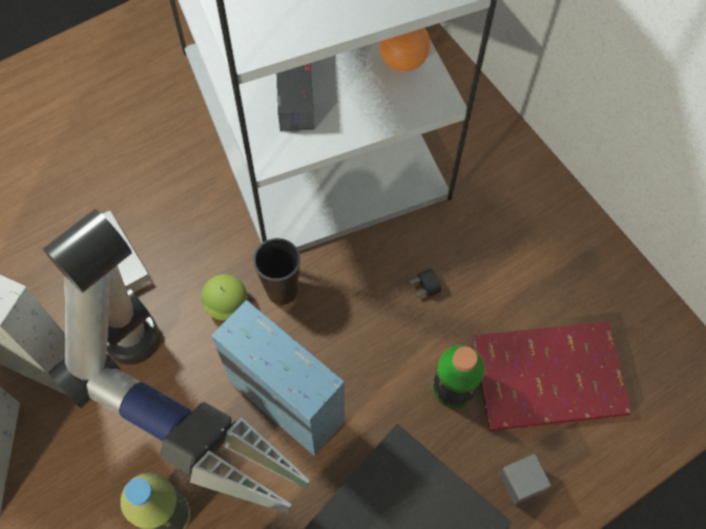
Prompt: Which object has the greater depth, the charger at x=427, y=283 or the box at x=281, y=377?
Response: The charger

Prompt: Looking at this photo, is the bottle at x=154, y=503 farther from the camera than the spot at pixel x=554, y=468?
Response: No

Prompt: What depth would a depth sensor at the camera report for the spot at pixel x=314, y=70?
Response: 4.0 ft

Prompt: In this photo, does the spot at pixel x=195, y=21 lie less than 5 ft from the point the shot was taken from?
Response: Yes

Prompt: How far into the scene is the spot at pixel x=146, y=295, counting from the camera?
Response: 4.4 ft

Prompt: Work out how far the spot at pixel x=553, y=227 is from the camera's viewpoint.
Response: 4.5 ft

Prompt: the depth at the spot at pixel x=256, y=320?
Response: 3.6 ft

